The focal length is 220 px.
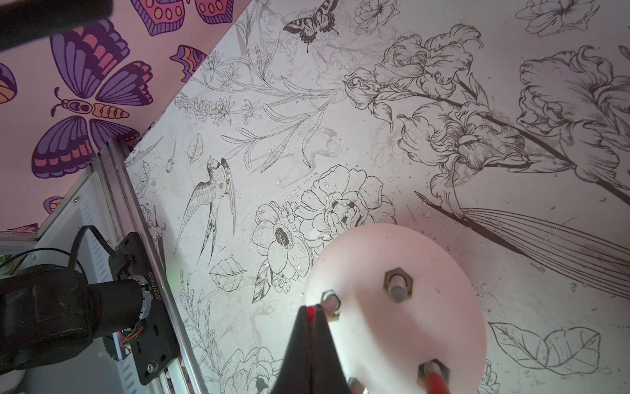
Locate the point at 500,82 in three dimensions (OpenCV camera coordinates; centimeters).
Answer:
(18.5, -9.9, 21.4)

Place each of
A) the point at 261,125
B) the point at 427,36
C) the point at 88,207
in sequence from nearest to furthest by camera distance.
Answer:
the point at 427,36 → the point at 261,125 → the point at 88,207

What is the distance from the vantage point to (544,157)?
19.1 centimetres

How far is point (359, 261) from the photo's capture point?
0.129 meters

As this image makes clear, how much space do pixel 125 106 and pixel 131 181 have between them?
0.462 ft

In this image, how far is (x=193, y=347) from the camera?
0.948 ft

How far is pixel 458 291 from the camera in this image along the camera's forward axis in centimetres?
11.7

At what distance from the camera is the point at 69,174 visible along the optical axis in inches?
17.78

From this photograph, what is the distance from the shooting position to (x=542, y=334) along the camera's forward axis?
172mm

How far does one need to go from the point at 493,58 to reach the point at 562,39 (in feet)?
0.168

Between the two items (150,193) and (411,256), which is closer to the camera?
(411,256)

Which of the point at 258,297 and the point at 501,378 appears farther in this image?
the point at 258,297

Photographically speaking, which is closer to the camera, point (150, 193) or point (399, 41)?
point (399, 41)

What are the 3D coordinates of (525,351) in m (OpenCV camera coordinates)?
(0.170, 0.116, 0.174)

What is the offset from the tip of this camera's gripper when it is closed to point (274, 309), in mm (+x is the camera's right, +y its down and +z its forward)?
(-40, 75, 162)

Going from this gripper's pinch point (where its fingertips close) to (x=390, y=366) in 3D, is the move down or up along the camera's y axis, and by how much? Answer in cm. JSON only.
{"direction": "down", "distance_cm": 2.5}

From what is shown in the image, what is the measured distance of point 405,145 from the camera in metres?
0.235

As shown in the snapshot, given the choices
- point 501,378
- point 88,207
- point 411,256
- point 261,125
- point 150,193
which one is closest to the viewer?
point 411,256

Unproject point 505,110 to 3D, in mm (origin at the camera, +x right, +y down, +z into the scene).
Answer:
(185, -72, 208)

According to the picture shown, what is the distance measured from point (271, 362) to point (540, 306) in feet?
0.832

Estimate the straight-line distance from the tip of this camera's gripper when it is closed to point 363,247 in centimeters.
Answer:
5.4

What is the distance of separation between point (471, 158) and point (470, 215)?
0.051m

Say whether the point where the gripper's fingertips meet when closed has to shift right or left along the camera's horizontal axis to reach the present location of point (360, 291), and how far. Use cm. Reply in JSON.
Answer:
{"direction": "right", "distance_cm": 2.7}

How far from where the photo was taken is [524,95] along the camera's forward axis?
0.205m

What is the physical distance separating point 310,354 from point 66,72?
20.33 inches

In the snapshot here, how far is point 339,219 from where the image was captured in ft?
0.812

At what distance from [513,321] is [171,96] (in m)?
0.605
